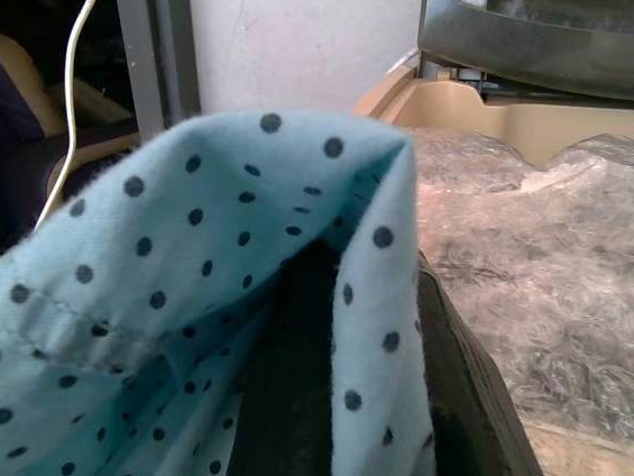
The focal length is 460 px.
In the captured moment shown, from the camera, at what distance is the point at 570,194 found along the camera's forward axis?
175 mm

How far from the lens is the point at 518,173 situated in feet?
0.623

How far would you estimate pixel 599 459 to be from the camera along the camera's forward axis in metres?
0.125

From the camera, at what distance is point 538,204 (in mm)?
175

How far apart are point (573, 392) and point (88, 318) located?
13.3cm

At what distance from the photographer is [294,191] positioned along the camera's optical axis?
6.2 centimetres

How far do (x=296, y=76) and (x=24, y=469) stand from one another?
2.245ft

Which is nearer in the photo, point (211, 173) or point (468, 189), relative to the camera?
point (211, 173)

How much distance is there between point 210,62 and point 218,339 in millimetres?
723

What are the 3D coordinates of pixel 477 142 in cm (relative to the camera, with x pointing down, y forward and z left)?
(-4.8, 22.5, -8.0)

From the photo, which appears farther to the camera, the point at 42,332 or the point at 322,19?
the point at 322,19

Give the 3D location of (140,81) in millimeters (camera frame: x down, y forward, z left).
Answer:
(-242, 700, 272)

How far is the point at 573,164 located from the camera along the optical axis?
18.7cm

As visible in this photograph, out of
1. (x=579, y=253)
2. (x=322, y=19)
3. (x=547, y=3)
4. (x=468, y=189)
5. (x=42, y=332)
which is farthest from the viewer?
(x=322, y=19)

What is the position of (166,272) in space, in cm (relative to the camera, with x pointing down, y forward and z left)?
(0.5, 6.2, 2.0)

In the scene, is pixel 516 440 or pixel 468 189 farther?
pixel 468 189

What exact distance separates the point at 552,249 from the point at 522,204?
2.4 cm

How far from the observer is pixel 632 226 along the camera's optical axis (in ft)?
0.524

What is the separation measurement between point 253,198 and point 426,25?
0.445 metres

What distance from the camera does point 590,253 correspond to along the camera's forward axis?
0.156 m

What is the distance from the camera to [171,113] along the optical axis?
2.385 feet

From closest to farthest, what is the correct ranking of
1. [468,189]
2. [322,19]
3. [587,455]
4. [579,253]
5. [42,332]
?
[42,332], [587,455], [579,253], [468,189], [322,19]

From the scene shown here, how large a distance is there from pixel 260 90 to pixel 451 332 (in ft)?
2.300
